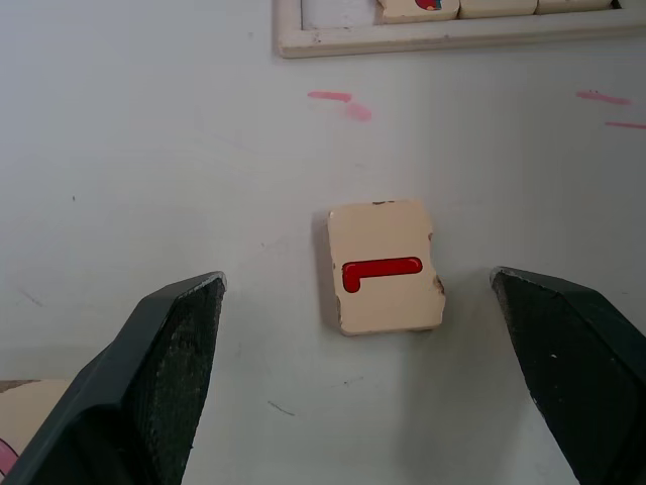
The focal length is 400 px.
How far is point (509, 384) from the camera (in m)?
0.094
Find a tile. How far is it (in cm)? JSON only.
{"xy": [389, 290], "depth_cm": 10.3}
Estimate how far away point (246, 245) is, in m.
0.110
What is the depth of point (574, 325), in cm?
7.0
